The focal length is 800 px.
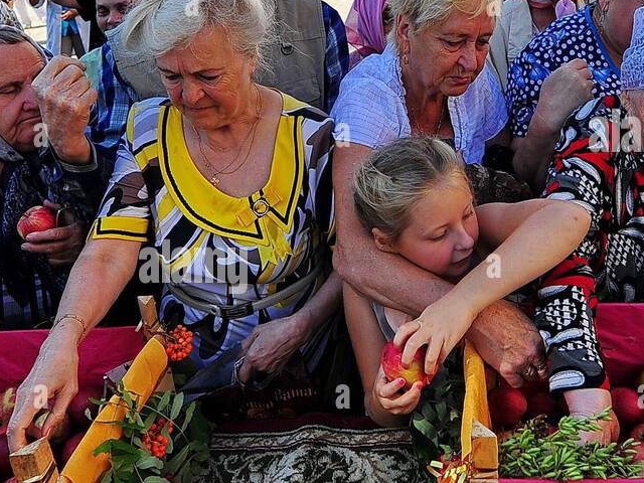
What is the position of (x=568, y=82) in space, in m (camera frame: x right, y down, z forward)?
(0.78, -0.51, 2.80)

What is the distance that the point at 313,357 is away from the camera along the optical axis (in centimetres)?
254

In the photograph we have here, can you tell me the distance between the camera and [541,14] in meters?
4.28

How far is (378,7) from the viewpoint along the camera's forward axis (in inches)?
160

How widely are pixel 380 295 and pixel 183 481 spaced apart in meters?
0.75

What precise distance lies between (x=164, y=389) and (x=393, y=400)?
673 millimetres

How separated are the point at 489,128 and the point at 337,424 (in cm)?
122

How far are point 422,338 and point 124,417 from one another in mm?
754

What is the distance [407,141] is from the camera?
2.13 meters

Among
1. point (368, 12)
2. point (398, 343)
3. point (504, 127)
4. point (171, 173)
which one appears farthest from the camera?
point (368, 12)

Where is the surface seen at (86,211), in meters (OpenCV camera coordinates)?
(-0.77, -0.10, 2.53)

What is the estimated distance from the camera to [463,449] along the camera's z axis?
5.33ft

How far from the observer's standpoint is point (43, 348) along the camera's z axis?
2012mm

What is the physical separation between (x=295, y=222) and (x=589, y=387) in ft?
2.94

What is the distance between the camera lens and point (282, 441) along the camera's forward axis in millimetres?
2350

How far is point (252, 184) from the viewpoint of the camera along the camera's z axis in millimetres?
2324

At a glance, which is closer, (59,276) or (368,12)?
(59,276)

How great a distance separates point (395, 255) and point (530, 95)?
124 cm

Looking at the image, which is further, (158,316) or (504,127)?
(504,127)

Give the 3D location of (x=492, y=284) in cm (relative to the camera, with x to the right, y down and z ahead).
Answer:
(40, 11, 199)

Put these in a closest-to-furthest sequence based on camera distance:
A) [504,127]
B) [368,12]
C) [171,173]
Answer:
[171,173], [504,127], [368,12]

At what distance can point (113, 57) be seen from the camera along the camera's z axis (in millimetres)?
2837

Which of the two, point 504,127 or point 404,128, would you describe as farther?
point 504,127
